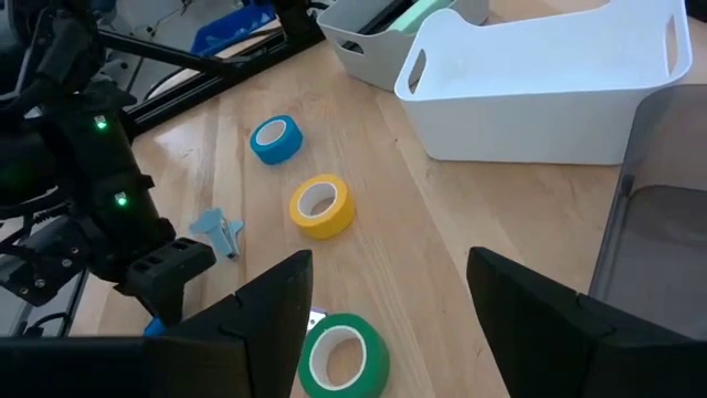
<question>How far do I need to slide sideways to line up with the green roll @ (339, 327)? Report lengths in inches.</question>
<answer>left: 0.9 inches</answer>
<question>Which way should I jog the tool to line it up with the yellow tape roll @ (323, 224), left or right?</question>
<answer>left</answer>
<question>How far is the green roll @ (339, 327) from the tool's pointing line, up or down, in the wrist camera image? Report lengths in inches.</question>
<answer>down: 4.7 inches</answer>
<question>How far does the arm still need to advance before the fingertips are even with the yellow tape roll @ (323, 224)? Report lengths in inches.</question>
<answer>8.0 inches</answer>
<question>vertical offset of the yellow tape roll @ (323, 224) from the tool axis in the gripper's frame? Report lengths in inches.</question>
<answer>down: 3.1 inches</answer>
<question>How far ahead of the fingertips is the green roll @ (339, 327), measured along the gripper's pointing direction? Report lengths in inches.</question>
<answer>4.5 inches</answer>
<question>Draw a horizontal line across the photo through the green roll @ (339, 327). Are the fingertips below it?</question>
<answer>no</answer>
